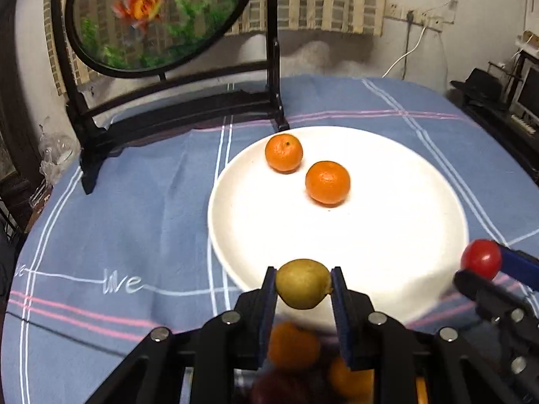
1. Mirror the photo across its vertical centre line. From the red tomato at <480, 257>, which way is the dark brown fruit at <280, 397> now, right or left?
right
2. To group a napkin with the red tomato at <480, 257>, which side of the photo, left or right, should it be placed on?
right
